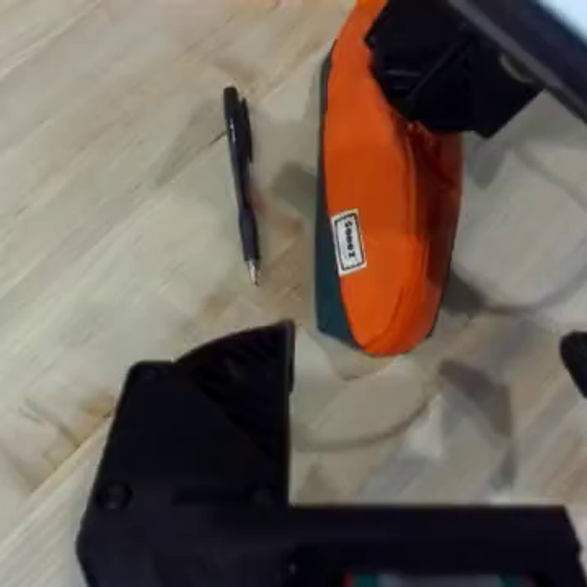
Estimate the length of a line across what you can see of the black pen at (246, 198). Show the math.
Physical size ≈ 14.1 cm
Edge pixels: (233, 86), (256, 284)
Size in the image = √((256 − 233)² + (284 − 86)²) = 199 px
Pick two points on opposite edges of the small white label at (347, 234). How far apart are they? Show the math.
Physical size ≈ 3.6 cm
Edge pixels: (345, 213), (352, 271)
Size in the image = √((352 − 345)² + (271 − 213)²) = 58 px
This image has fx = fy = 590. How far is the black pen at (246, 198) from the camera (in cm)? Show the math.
Depth = focal length × physical size / size in the image = 590 × 14.1 / 199 = 41.8 cm
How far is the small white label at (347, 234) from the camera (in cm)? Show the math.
Depth = focal length × physical size / size in the image = 590 × 3.6 / 58 = 36.6 cm
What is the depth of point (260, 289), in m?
0.391
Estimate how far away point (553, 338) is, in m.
0.396
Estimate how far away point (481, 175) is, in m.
0.420
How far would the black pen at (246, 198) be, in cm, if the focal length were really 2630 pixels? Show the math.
Depth = focal length × physical size / size in the image = 2630 × 14.1 / 199 = 186.3 cm
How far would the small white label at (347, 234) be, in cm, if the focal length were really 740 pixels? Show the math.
Depth = focal length × physical size / size in the image = 740 × 3.6 / 58 = 45.9 cm
